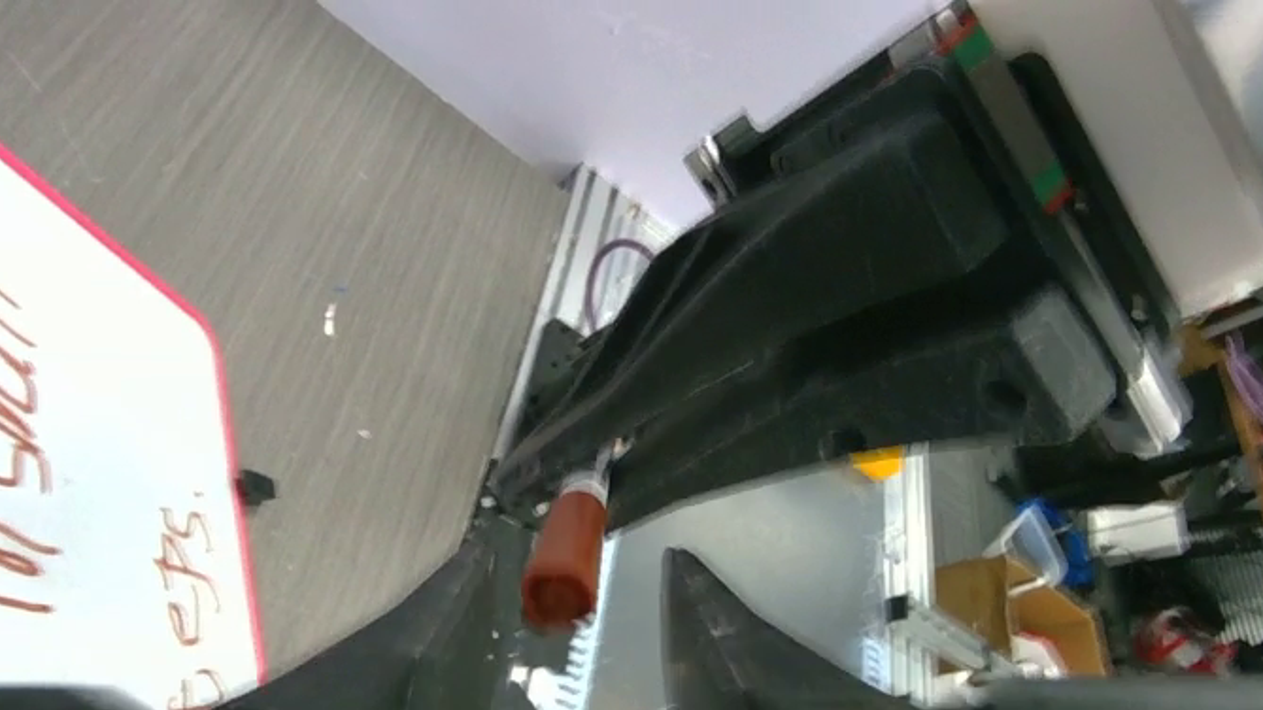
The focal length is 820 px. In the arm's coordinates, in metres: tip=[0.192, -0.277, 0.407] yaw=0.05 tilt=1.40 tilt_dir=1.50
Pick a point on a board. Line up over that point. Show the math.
Board: pixel (19, 548)
Going straight down, the gripper lands at: (575, 556)
Error right in the image ≈ -0.087 m
Error up in the image ≈ 0.050 m
Image right, in the arm's axes = (cos(yaw), sin(yaw)) = (cos(0.05), sin(0.05)) = (0.999, 0.050)
Image up, in the arm's axes = (-sin(yaw), cos(yaw)) = (-0.050, 0.999)
Move = error right · image right + error up · image up = -0.087 · (0.999, 0.050) + 0.050 · (-0.050, 0.999) = (-0.089, 0.046) m
Target = tip + move = (0.192, -0.277) + (-0.089, 0.046) = (0.103, -0.231) m
Distance to move = √((-0.089)² + 0.046²) = 0.100 m
Lined up already (within 0.02 m)? 0.100 ≥ 0.02, so no
